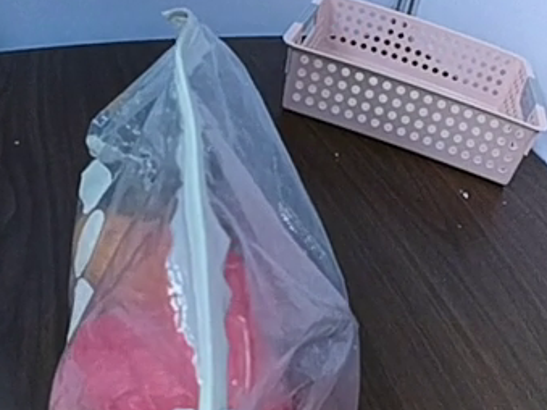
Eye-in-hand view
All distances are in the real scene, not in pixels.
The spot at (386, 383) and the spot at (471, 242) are 7.4 in apart.
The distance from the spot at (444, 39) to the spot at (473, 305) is 15.6 in.
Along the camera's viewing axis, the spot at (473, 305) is 17.1 in out.
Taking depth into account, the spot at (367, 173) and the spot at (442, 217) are 3.4 in apart.
